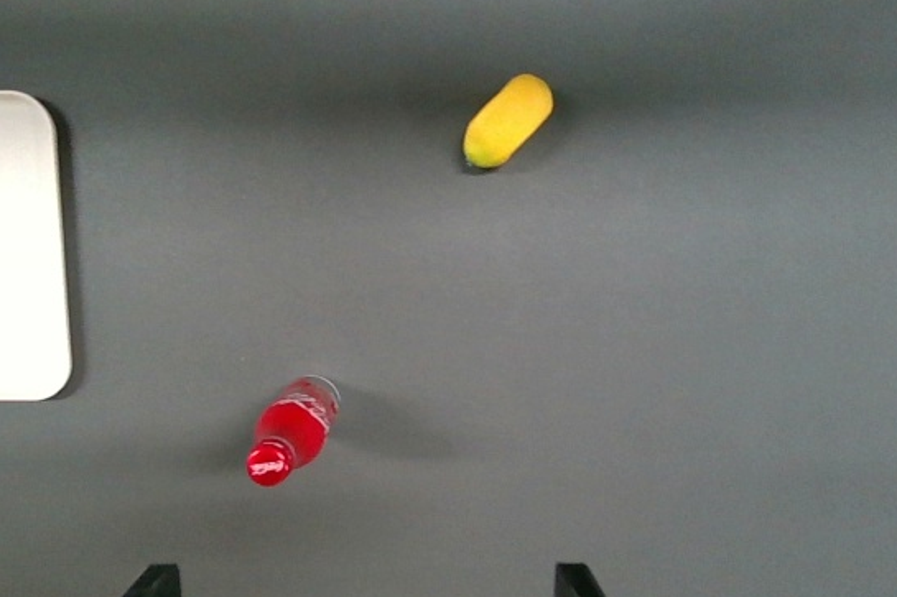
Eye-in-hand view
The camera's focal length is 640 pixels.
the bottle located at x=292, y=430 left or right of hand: left
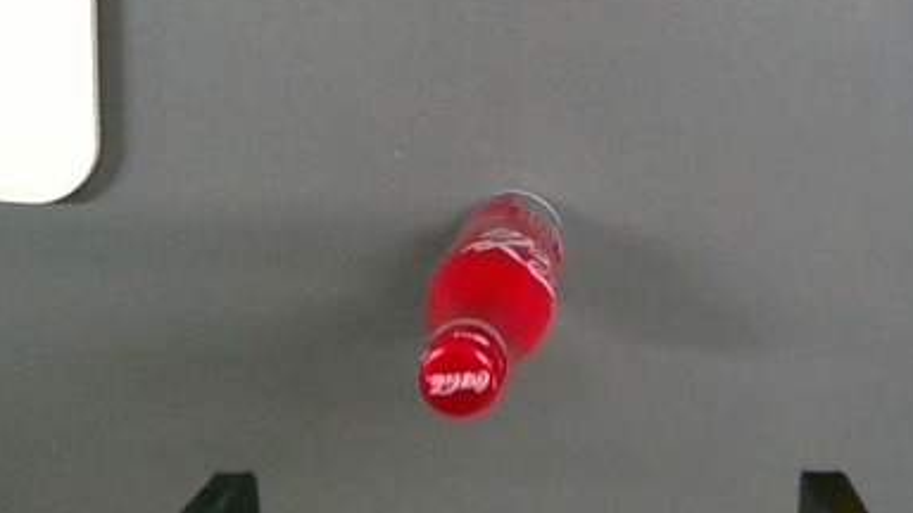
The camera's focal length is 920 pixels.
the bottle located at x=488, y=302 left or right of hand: left
